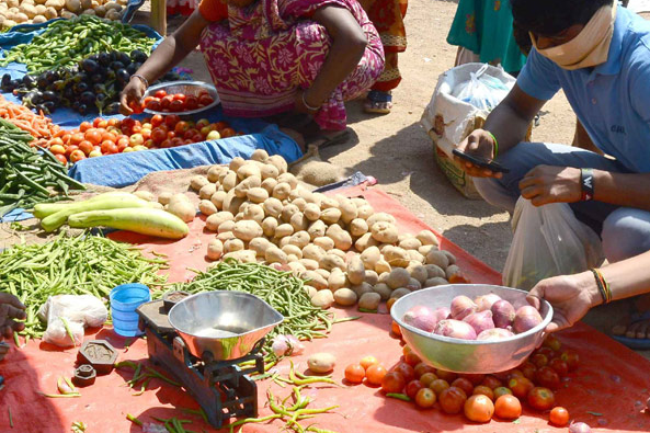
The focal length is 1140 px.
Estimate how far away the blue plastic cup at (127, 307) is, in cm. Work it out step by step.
Endpoints: (129, 283), (129, 337)
True size ≈ 16.7 cm
Size in the image = 337 − 283 = 54 px
Distance from the camera = focal length × true size / size in the image = 1140 × 16.7 / 54 = 352.6 cm
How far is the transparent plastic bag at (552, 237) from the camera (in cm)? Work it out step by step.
Endpoints: (505, 258), (603, 258)
True size ≈ 30.0 cm
Size in the image = 603 − 505 = 98 px
Distance from the camera = focal length × true size / size in the image = 1140 × 30.0 / 98 = 349.0 cm
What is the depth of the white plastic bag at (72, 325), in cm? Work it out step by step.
Endpoints: (39, 315), (107, 315)
True size ≈ 21.0 cm
Size in the image = 107 − 39 = 68 px
Distance from the camera = focal length × true size / size in the image = 1140 × 21.0 / 68 = 352.1 cm
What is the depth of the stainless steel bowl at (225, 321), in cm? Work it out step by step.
Endpoints: (168, 319), (283, 319)
True size ≈ 34.0 cm
Size in the image = 283 − 168 = 115 px
Distance from the camera = focal length × true size / size in the image = 1140 × 34.0 / 115 = 337.0 cm
